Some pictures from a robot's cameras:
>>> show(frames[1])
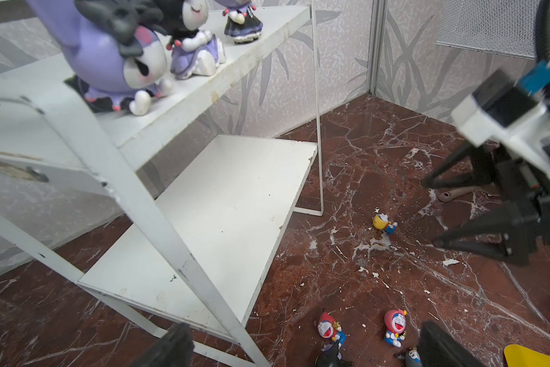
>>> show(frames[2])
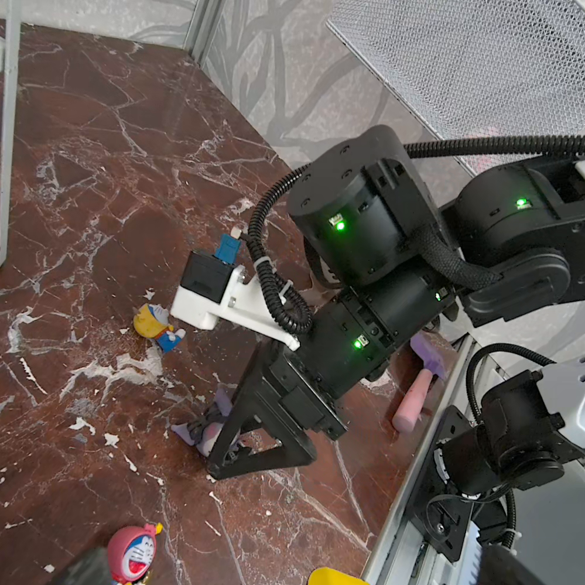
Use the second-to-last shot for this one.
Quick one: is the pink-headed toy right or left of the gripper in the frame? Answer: right
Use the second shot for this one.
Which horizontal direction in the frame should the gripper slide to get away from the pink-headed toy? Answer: right
